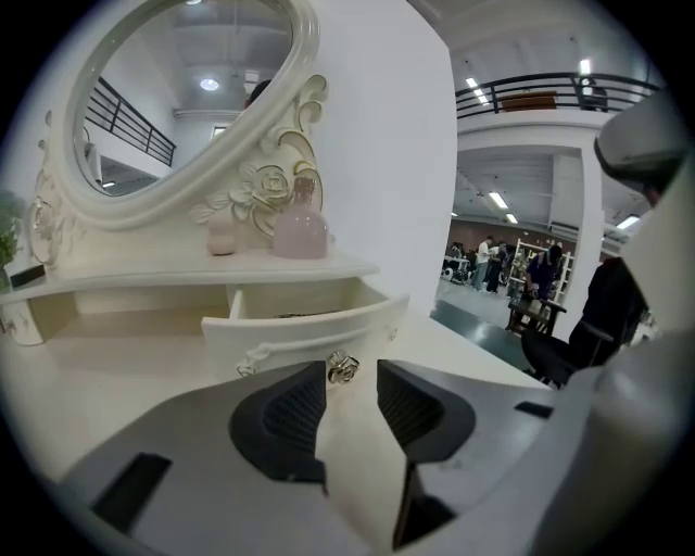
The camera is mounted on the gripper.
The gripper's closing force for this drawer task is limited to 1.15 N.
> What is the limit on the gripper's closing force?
The closing force is limited to 1.15 N.
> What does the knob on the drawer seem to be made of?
Shiny metal
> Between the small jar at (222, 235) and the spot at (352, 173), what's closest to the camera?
the small jar at (222, 235)
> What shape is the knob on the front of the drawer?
It is shaped like a rose.
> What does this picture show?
A gripper is in front of an off-white dressing table with a mirror and an open drawer, with people in a large indoor space in the background.
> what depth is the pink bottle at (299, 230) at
~0.194 m
